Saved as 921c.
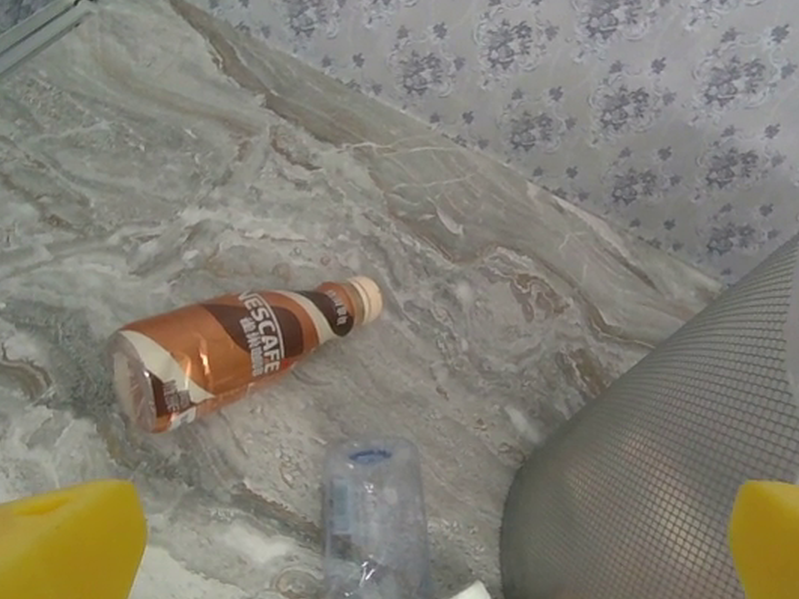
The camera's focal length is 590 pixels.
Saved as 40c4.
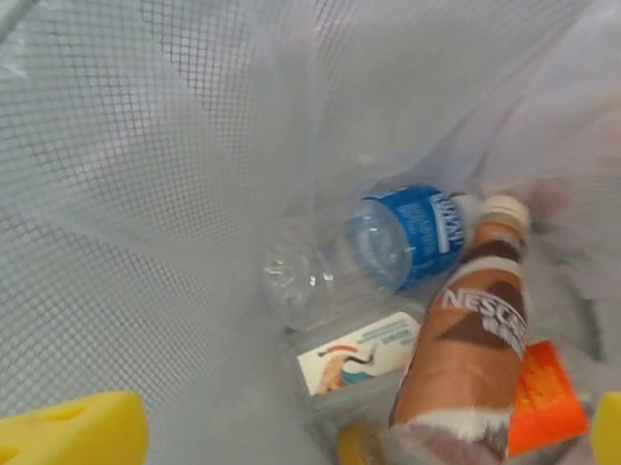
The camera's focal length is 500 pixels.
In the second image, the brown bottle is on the right.
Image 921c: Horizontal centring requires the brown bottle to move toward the right.
